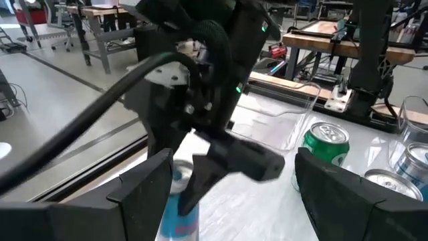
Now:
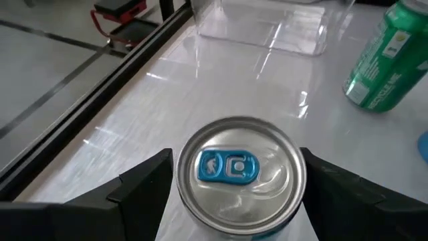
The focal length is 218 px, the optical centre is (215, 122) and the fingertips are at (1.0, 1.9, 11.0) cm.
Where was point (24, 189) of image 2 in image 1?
[66, 197]
